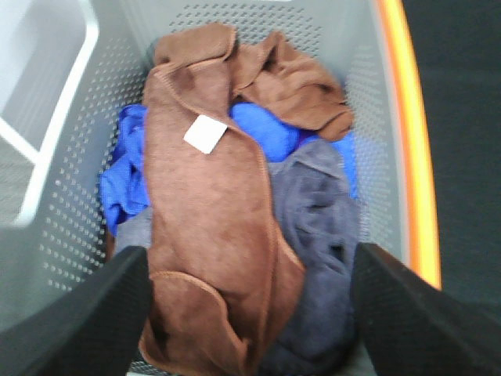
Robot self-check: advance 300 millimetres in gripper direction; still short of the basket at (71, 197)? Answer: Nope
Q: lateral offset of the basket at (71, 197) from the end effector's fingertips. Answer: Left by 145 millimetres
